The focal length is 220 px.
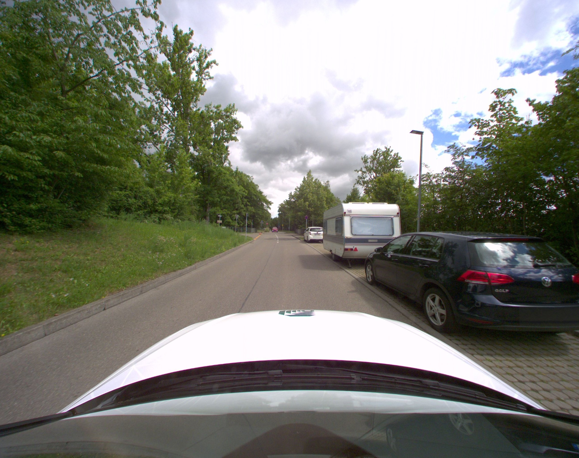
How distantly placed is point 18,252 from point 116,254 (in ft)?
6.74

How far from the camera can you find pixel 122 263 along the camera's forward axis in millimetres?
6124

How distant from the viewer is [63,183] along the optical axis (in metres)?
6.52

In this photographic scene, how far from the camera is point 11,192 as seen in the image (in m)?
5.30

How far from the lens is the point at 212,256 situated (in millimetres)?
10287

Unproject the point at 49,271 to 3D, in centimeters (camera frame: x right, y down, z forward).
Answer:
(-515, 91, 457)

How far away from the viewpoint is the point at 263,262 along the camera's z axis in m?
9.78

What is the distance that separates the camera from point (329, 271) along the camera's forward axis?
25.8 feet

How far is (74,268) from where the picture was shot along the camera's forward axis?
5.00m

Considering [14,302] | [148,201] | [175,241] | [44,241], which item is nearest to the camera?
[14,302]

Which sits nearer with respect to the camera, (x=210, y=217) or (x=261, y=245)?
(x=261, y=245)

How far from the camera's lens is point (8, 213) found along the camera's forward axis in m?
5.33

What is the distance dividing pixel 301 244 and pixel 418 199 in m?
11.2

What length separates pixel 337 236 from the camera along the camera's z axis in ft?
29.1

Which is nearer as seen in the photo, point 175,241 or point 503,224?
point 503,224

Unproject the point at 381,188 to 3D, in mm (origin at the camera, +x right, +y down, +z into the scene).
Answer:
(5983, -2634, 14756)

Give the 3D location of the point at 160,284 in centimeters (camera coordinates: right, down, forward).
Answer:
(-362, 151, 587)

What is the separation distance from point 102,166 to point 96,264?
2.69 meters

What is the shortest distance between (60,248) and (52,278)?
1787 mm

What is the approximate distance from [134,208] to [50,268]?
1118 cm

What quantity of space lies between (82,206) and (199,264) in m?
4.25

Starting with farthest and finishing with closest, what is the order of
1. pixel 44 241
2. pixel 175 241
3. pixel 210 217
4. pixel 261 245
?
pixel 210 217 → pixel 261 245 → pixel 175 241 → pixel 44 241

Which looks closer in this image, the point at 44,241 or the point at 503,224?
the point at 44,241
